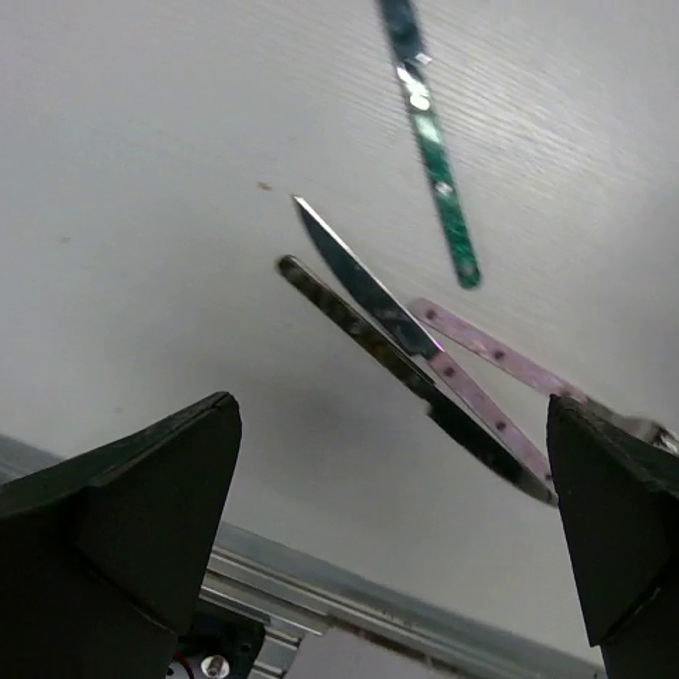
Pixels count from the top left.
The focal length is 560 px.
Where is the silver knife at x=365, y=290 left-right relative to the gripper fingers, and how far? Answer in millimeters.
Left by 22 mm.
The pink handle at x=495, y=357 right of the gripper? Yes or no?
Yes.
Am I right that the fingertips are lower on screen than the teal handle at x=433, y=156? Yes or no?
Yes.
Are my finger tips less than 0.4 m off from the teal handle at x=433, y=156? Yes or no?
Yes.
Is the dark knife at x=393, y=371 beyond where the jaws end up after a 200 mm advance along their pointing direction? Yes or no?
No.
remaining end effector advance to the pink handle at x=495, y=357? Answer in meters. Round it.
0.12 m.
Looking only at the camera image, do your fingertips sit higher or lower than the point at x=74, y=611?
Higher.
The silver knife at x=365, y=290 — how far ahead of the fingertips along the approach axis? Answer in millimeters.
145 mm.
